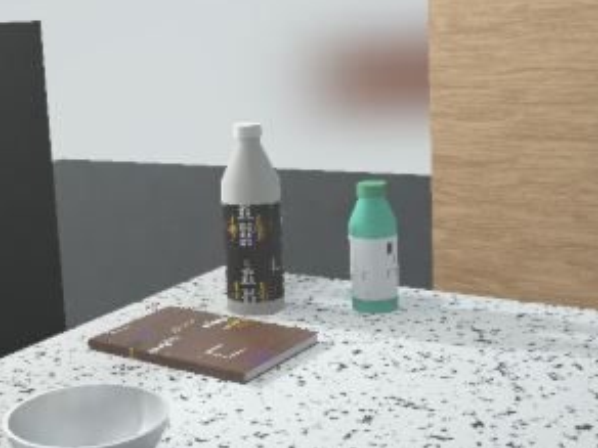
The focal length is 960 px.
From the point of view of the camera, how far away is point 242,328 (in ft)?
3.151

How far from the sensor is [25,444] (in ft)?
2.060

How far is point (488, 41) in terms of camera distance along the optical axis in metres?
2.602

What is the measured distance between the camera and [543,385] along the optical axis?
833mm

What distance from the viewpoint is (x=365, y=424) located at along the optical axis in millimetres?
759

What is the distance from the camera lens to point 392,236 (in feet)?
3.362

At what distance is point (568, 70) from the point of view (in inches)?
99.24
